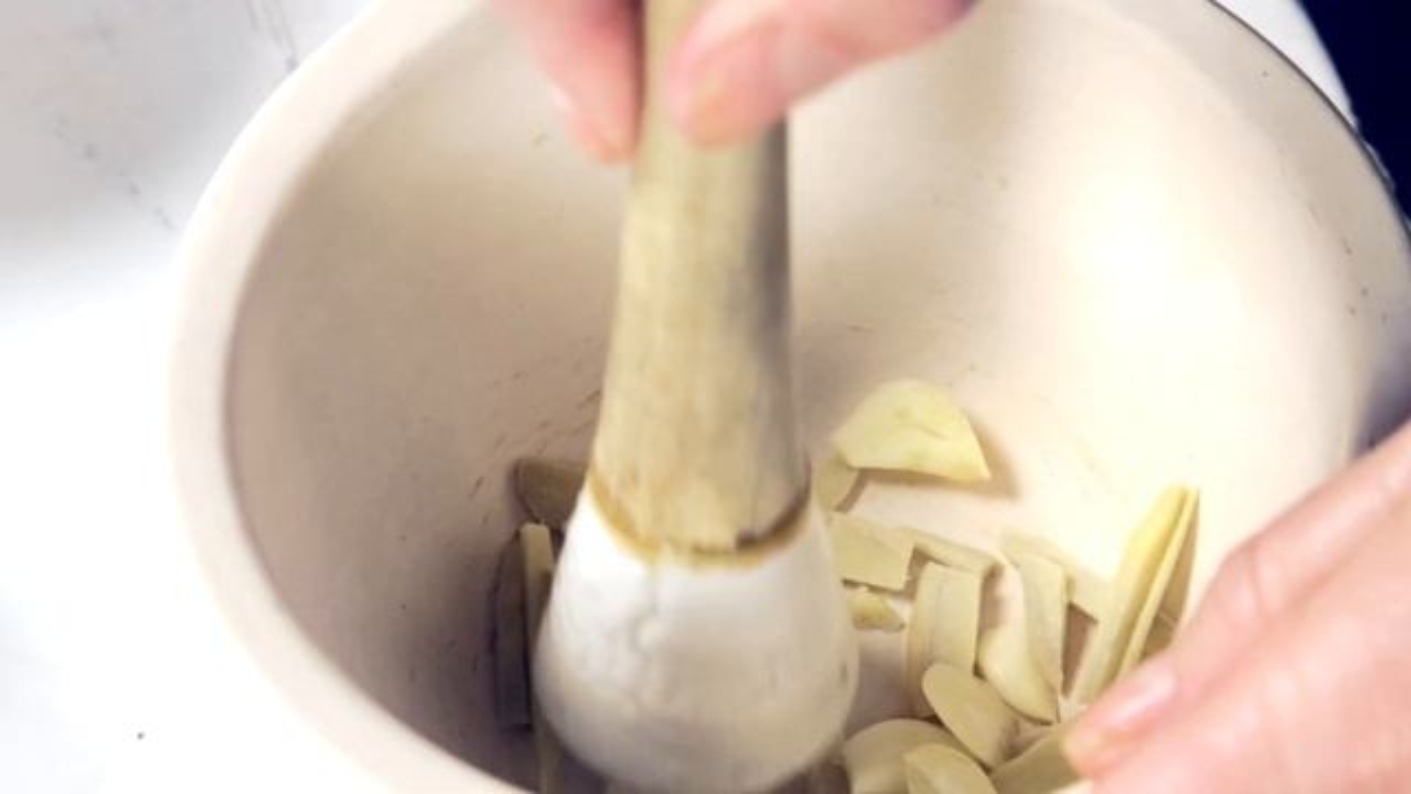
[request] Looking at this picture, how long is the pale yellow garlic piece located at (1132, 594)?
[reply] 3.2 centimetres.
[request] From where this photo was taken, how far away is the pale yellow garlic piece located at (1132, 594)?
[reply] 46.5 centimetres.
